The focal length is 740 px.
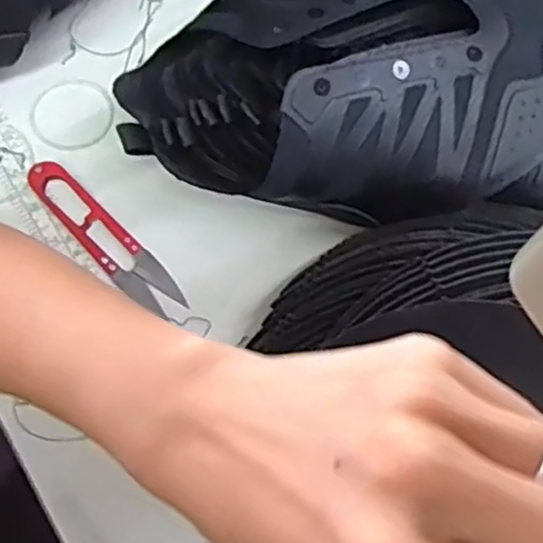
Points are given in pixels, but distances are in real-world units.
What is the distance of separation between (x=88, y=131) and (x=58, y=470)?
0.665 ft

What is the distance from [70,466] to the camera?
0.393 m

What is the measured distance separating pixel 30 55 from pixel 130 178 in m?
0.109

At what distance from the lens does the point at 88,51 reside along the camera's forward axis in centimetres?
47.0

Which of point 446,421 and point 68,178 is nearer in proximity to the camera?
point 446,421

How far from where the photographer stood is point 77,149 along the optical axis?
0.449 metres

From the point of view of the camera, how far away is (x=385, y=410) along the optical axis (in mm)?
169

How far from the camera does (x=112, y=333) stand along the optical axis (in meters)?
0.254

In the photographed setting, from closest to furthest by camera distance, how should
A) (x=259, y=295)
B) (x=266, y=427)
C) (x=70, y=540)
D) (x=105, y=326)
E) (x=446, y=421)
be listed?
1. (x=446, y=421)
2. (x=266, y=427)
3. (x=105, y=326)
4. (x=70, y=540)
5. (x=259, y=295)

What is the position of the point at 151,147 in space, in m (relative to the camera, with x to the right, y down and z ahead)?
(-0.063, -0.065, 0.384)

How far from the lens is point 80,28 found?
0.473 metres

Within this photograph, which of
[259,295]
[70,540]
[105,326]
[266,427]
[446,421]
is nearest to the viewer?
[446,421]

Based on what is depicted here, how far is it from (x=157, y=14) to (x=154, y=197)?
0.430 ft

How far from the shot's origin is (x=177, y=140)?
375 millimetres

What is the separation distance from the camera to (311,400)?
0.190m

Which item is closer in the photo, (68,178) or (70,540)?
(70,540)

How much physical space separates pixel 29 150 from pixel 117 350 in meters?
0.240

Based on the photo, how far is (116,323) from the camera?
25.7 centimetres

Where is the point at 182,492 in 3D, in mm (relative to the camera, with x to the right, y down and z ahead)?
(-25, 62, 205)

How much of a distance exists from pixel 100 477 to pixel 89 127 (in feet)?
0.687

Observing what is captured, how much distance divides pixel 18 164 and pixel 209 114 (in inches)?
5.45

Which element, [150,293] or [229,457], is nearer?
[229,457]

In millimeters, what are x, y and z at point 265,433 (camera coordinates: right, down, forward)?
(-1, 42, 189)
